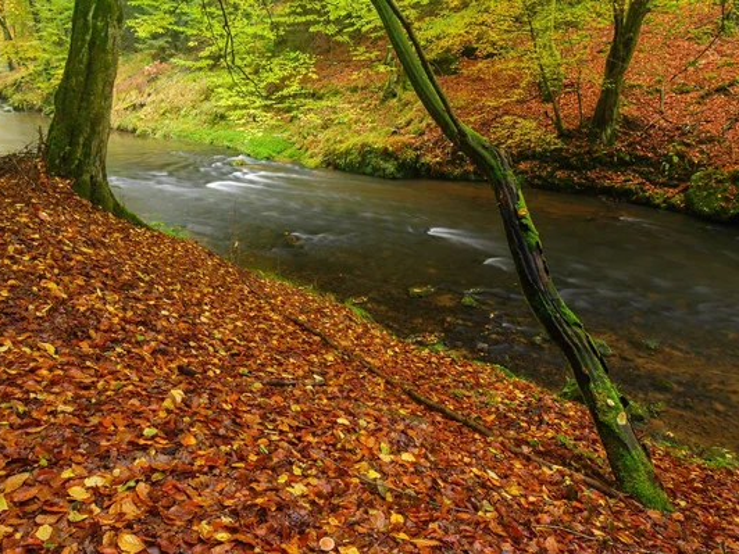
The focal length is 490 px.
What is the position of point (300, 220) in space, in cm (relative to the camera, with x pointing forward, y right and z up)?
(1448, -205, 170)

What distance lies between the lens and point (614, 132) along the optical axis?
615 inches

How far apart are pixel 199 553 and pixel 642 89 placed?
19959 millimetres

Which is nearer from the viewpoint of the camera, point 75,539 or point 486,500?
point 75,539

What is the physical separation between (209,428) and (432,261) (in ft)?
29.0

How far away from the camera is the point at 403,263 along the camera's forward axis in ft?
37.9

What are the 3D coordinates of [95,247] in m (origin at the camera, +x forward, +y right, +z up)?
(5.78, -3.30, 0.35)

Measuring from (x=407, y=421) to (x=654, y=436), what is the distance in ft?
11.9

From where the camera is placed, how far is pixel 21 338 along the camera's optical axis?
362cm

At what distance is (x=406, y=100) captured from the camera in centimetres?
2181

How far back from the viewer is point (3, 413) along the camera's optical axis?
281cm

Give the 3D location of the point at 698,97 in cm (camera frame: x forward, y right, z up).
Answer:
(1641, 1081, 591)

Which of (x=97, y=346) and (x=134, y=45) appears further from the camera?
(x=134, y=45)

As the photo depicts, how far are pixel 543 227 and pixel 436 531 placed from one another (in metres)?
12.0

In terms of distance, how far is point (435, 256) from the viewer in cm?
1199

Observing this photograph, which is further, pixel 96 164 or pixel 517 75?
pixel 517 75

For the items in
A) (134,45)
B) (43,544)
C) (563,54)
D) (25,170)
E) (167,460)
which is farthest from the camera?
(134,45)

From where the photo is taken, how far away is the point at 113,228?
680 centimetres

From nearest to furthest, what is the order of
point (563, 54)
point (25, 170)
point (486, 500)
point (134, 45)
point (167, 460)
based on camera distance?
point (167, 460), point (486, 500), point (25, 170), point (563, 54), point (134, 45)

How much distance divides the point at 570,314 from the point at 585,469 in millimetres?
1515

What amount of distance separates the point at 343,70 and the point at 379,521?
27434mm

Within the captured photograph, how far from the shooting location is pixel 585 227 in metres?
13.7

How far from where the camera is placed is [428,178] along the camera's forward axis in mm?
18839
